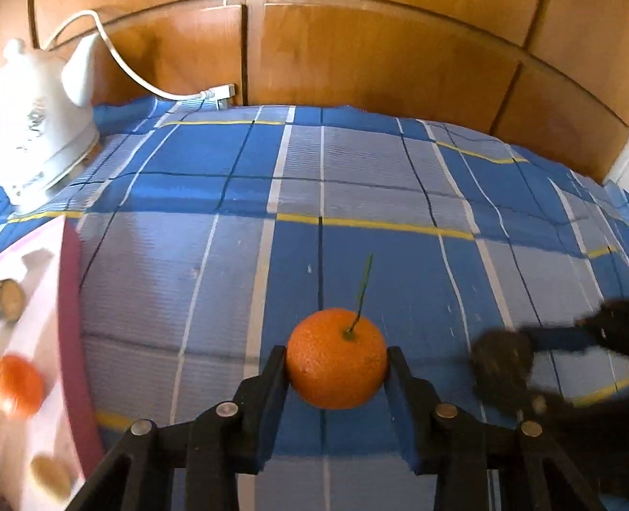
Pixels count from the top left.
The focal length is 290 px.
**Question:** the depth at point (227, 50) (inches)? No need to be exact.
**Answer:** 12 inches

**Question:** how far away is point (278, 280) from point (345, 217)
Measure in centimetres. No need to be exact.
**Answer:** 8 centimetres

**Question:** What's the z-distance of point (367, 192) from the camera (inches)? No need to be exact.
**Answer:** 10 inches

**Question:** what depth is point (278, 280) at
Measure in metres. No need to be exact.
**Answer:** 0.18 metres

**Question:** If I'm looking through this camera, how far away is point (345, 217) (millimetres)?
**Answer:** 224 millimetres

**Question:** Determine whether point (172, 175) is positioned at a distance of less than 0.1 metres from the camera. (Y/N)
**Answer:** N

